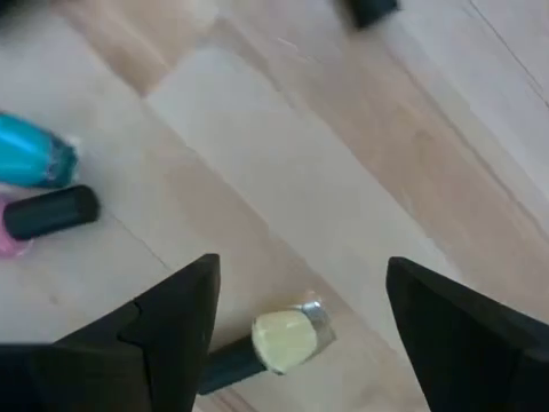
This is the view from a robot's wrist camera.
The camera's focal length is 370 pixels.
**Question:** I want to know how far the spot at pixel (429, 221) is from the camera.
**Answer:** 15 cm

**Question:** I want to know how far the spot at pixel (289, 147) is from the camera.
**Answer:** 14 cm

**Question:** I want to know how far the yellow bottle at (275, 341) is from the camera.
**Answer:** 16 cm

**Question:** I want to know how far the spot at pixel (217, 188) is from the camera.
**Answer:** 15 cm

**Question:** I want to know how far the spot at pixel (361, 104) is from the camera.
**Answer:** 14 cm

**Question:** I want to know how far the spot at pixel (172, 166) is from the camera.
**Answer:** 15 cm

